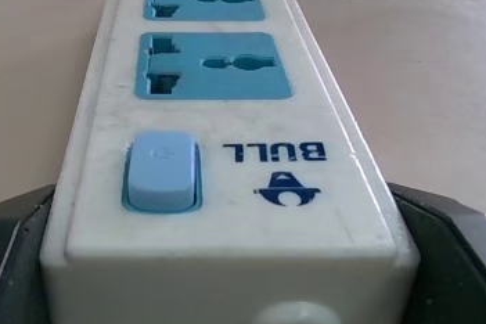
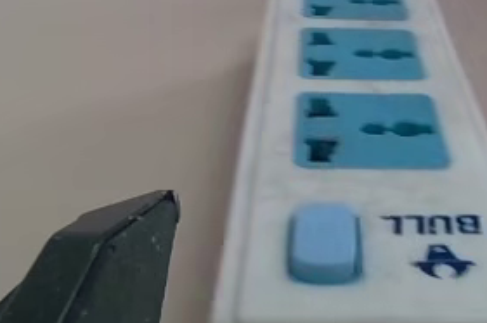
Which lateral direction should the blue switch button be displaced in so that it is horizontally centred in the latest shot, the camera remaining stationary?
left
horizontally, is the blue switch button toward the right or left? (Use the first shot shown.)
left
